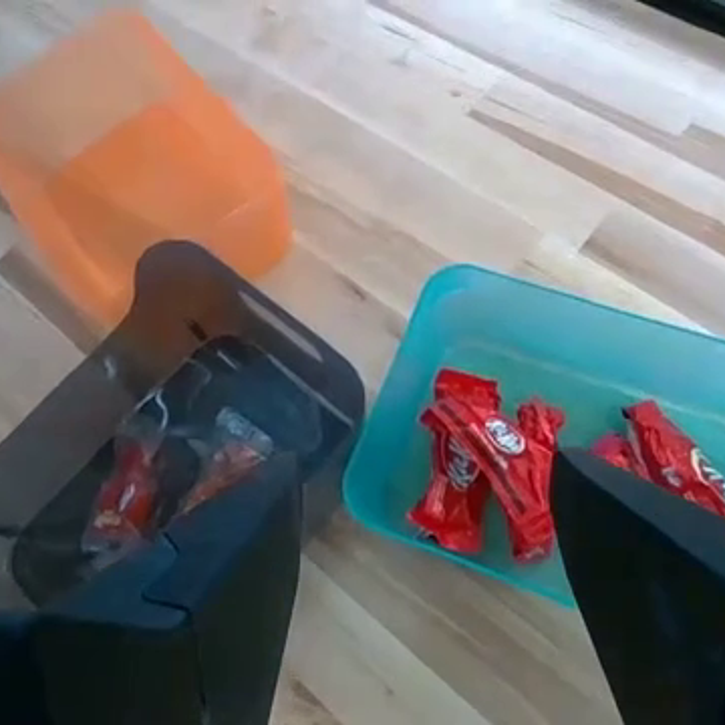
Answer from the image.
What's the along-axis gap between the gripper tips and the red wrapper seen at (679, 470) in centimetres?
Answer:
~16.4 cm.
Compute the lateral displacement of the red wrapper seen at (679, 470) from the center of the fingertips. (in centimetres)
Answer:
12.6 cm to the right.
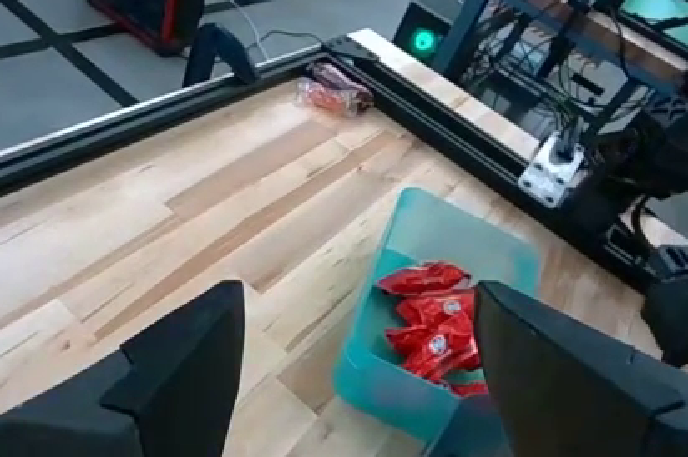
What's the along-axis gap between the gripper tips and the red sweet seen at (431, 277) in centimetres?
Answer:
~31.6 cm.
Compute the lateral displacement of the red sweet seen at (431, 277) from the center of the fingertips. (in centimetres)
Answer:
8.5 cm to the right.
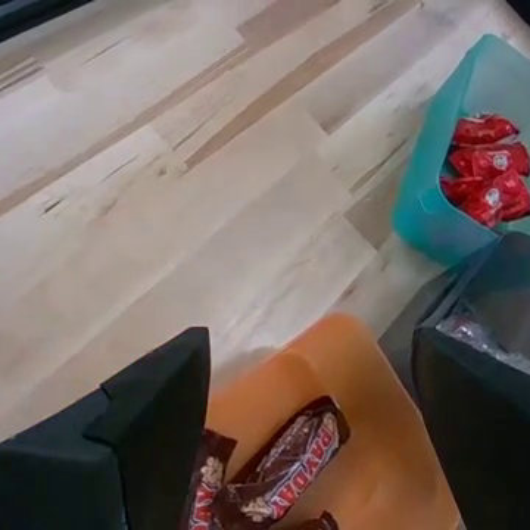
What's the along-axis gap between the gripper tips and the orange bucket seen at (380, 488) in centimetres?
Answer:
~14.1 cm.
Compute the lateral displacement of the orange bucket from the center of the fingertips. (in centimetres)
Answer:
5.7 cm to the right.
